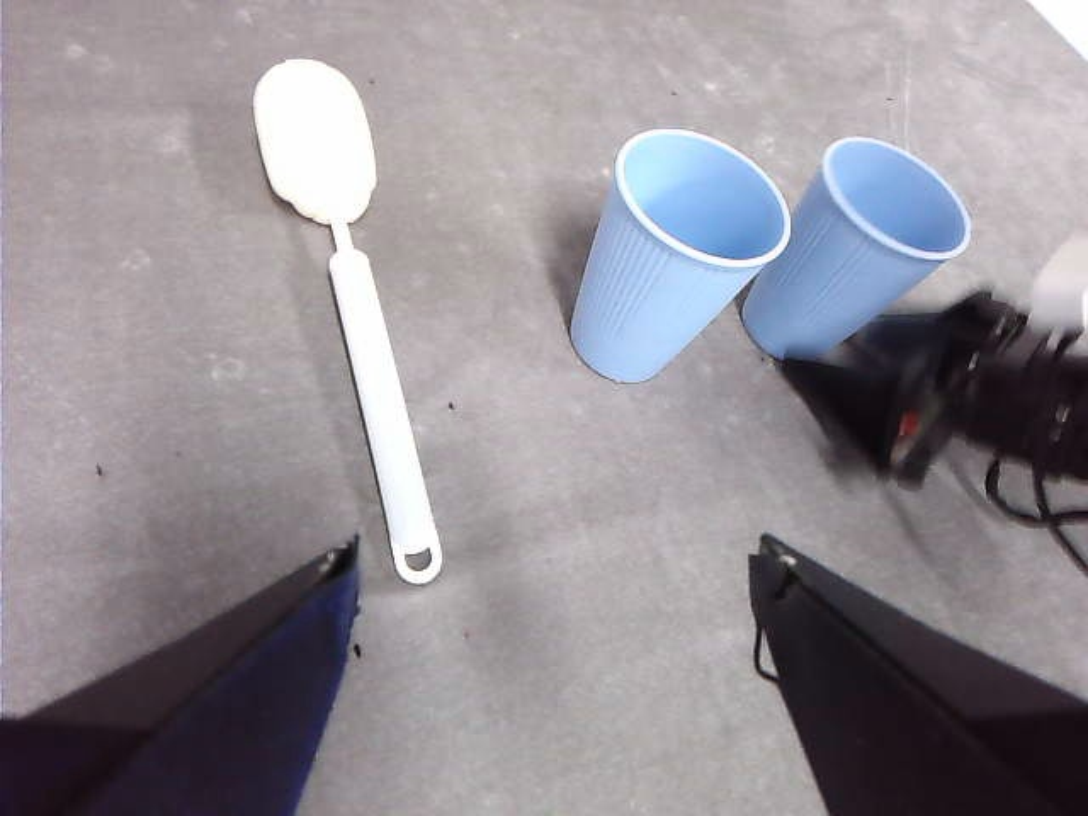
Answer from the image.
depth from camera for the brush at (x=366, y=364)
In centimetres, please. Maybe 34.6 centimetres.
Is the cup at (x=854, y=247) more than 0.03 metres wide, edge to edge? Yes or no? Yes.
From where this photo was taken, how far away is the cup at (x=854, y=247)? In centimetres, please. Around 37.0 centimetres.
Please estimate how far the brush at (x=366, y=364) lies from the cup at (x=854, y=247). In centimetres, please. About 23.6 centimetres apart.
